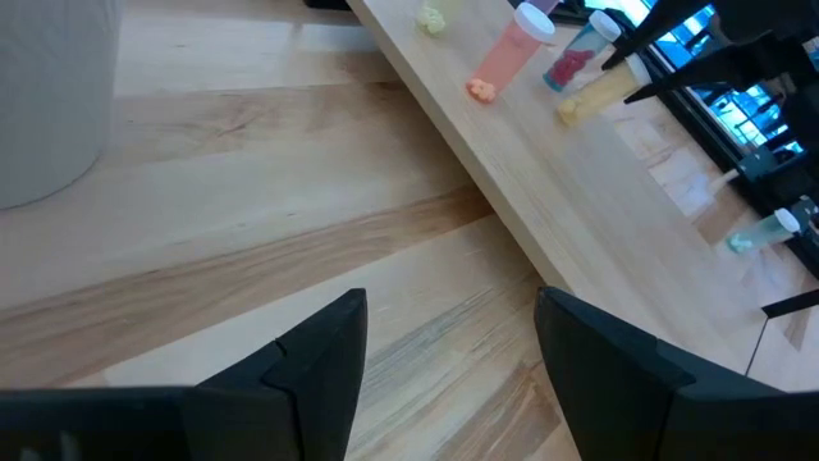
Does the end effector need a leftward or rightward shift to align with the pink bottle at 530,30? Answer in JSON.
Answer:
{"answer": "right"}
Along the approach direction, how far must the gripper still advance to reach the pink bottle at 530,30 (meters)? Answer in JSON.
Answer:
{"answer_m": 0.177}
Q: lateral offset of the white pot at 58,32 from the end effector's fingertips. In meters, please. Answer in JSON. Use signs: + is right.
Answer:
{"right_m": -0.121}
Tell me the distance between the camera and the white pot. In meters, please. Answer in JSON.
Answer:
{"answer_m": 0.128}
